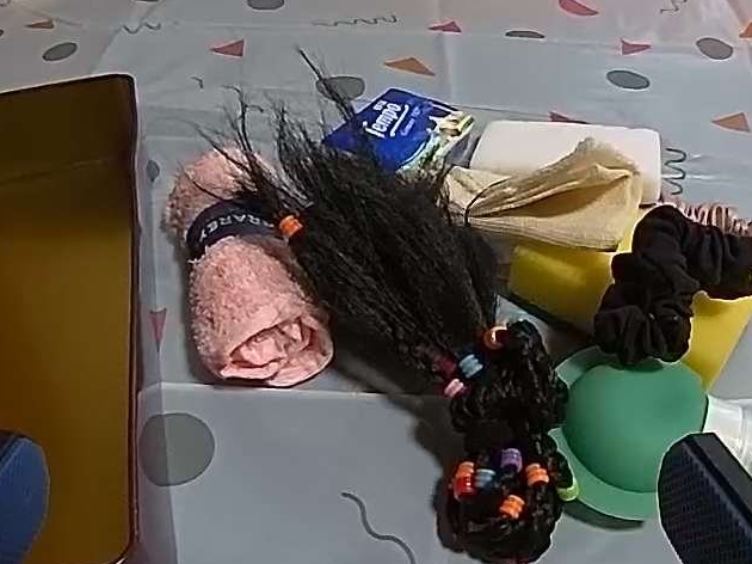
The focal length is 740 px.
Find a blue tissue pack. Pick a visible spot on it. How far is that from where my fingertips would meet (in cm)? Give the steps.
Where the fingertips would meet: pixel (358, 423), depth ≈ 12.9 cm
Blue tissue pack: pixel (388, 122), depth ≈ 37.8 cm
Ahead = object depth - fingertip depth = 37.8 - 12.9 = 24.9 cm
Right of the fingertips ≈ 1.8 cm
Down from the fingertips ≈ -8.7 cm
Distance = √(ahead² + right² + down²) = √(24.9² + 1.8² + (-8.7)²) = 26.4 cm
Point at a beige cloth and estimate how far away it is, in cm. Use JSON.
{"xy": [549, 194], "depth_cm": 29.6}
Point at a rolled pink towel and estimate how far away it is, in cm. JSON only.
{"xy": [245, 295], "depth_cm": 26.2}
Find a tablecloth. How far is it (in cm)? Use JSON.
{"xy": [716, 8], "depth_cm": 55.1}
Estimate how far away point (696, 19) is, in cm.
54.5
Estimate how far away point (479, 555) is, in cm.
22.1
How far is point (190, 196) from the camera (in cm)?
31.8
